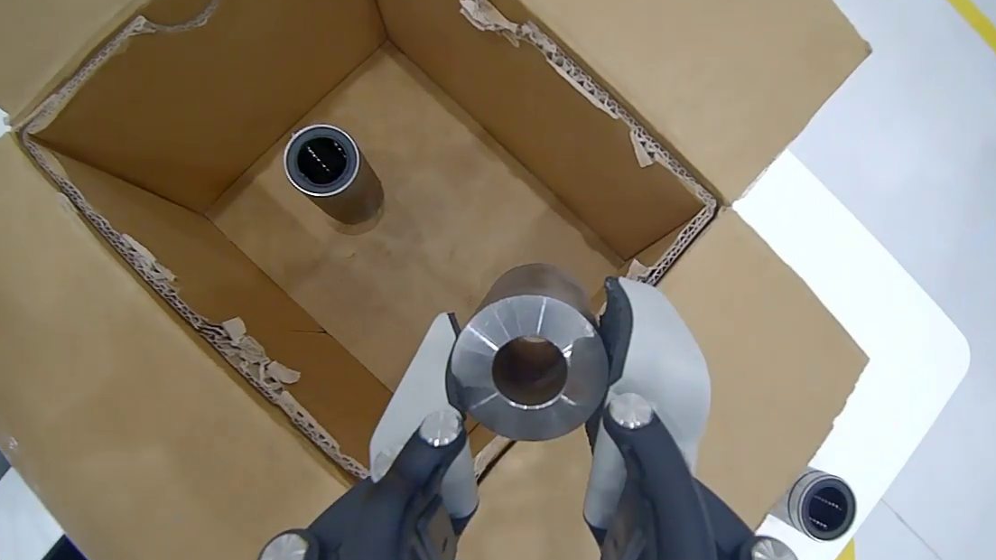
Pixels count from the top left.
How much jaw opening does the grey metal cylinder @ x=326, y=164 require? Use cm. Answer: 4.9
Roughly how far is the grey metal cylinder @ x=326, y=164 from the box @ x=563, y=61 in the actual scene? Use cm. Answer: 19.3
